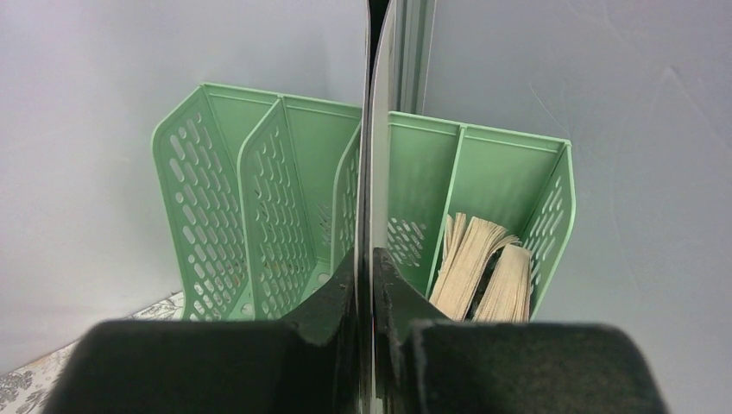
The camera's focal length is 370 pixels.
The camera is separated from the spot at [57, 221] by 35.8 centimeters.
Of the spot at [533, 56] and the spot at [241, 280], the one farther from the camera is the spot at [241, 280].
The camera's distance to the spot at [532, 304] comes out to 28.2 centimeters.
In this image, the depth of the spot at [208, 215] is roughly 38.6 centimeters.
The image puts the spot at [515, 297] at a depth of 27.7 centimeters.
